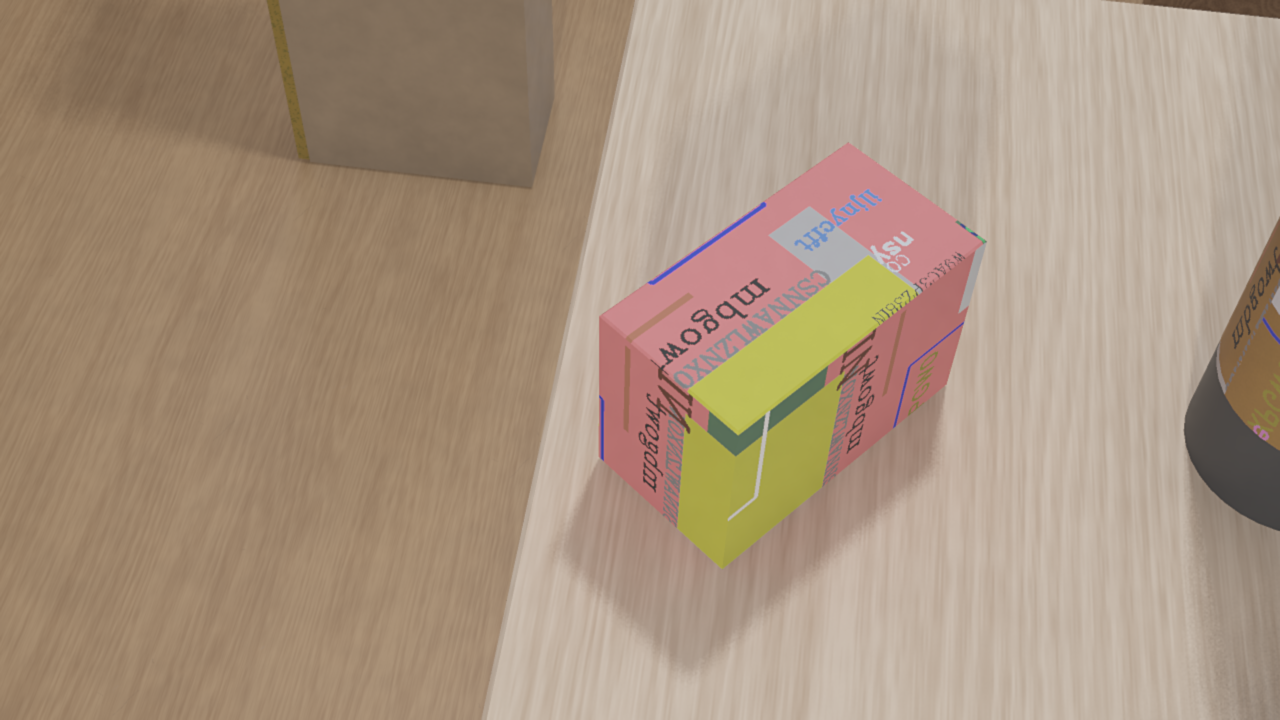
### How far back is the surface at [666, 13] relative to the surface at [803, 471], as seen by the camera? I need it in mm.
Roughly 179 mm farther from the camera.

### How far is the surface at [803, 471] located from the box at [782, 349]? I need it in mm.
About 59 mm, straight-line.

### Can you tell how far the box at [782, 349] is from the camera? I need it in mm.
Its depth is about 510 mm.

